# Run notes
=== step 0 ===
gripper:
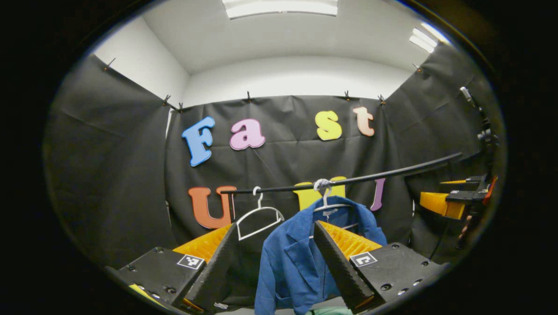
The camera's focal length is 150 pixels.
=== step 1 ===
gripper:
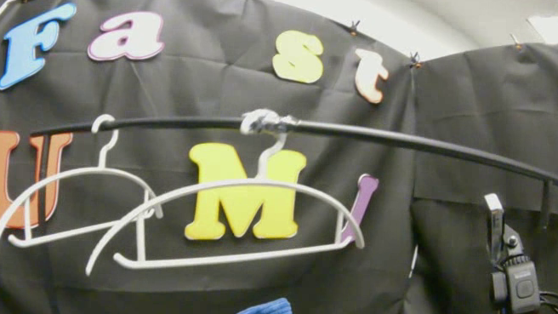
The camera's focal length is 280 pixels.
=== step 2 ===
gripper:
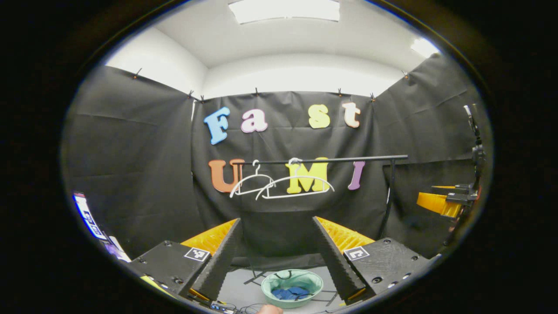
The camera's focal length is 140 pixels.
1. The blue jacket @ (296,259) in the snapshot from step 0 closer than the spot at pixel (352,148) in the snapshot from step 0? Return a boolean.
true
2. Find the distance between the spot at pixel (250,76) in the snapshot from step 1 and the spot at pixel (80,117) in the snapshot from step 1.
469 mm
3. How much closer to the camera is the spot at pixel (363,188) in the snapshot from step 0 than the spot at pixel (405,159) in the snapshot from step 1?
192 mm
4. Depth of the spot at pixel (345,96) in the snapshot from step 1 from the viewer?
899 mm
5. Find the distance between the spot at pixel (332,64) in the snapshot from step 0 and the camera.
1709 mm
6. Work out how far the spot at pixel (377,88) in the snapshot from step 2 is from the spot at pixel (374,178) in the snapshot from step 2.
1483 mm
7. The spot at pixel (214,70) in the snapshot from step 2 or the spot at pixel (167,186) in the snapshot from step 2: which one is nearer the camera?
the spot at pixel (167,186) in the snapshot from step 2
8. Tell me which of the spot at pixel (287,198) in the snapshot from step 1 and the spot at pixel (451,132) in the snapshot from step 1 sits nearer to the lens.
the spot at pixel (287,198) in the snapshot from step 1
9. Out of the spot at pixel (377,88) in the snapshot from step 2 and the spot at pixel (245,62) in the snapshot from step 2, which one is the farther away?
the spot at pixel (245,62) in the snapshot from step 2
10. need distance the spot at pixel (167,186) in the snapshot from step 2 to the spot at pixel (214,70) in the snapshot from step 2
2184 mm
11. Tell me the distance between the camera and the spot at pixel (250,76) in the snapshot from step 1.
755 mm
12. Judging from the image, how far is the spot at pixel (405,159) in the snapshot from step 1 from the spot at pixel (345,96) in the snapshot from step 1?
366 mm
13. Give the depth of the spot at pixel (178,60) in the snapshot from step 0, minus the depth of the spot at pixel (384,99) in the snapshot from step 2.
532 mm
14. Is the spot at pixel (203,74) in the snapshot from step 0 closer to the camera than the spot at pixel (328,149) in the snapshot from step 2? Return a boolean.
false
